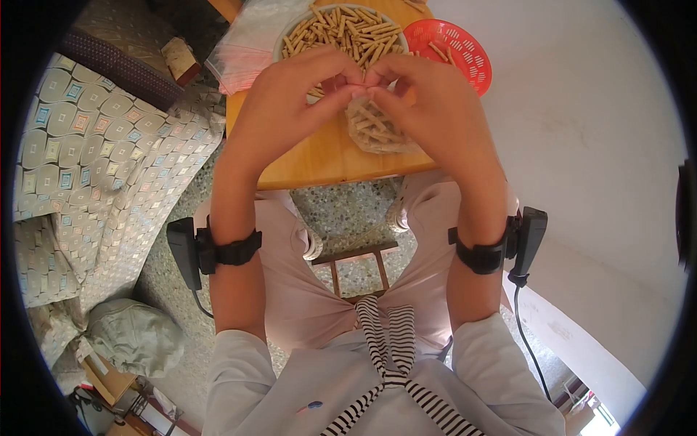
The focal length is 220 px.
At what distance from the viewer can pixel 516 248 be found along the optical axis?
183 mm

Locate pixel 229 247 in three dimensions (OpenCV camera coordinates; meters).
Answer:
(-0.120, 0.030, 0.189)

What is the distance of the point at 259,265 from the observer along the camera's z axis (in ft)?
0.807

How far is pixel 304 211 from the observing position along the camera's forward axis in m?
0.797

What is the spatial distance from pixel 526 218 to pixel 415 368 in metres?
0.219

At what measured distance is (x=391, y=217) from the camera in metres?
0.709

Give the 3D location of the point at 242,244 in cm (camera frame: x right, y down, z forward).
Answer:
(-10.8, 2.7, 19.6)

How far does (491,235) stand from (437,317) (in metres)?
0.221

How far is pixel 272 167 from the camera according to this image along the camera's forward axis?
0.345 metres

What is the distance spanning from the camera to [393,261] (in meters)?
0.829

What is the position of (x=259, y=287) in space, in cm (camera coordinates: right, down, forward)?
(-11.8, 8.8, 24.9)

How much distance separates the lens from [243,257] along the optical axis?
0.201m

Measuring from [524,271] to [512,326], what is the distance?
123.6 cm

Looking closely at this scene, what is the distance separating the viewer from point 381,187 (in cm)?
78.5

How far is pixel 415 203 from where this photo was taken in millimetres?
376

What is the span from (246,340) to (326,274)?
2.060ft
